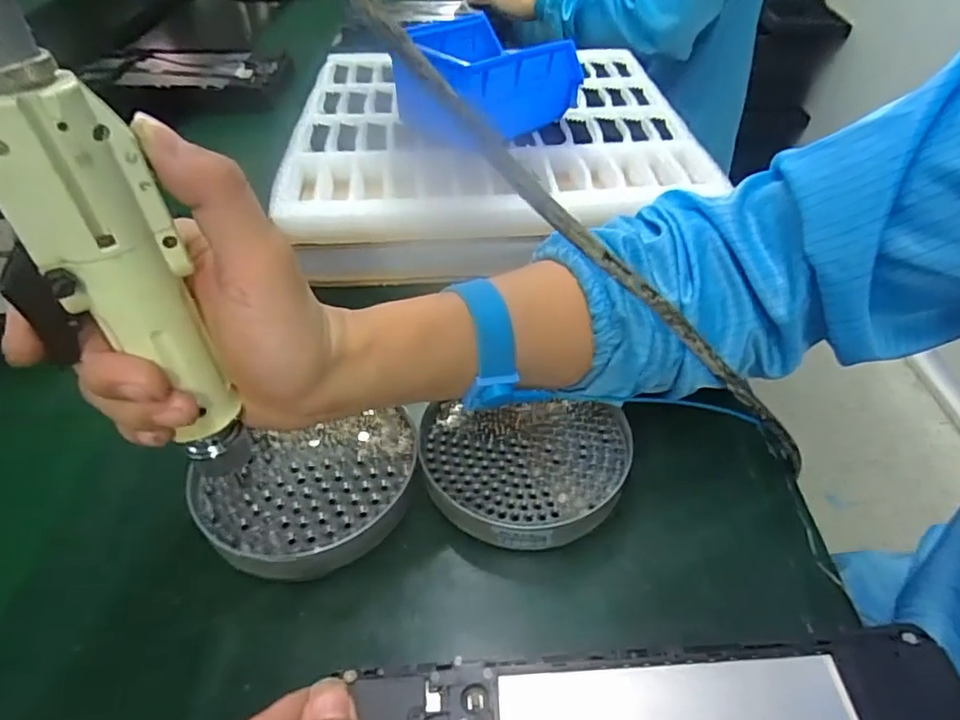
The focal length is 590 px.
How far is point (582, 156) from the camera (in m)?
0.523
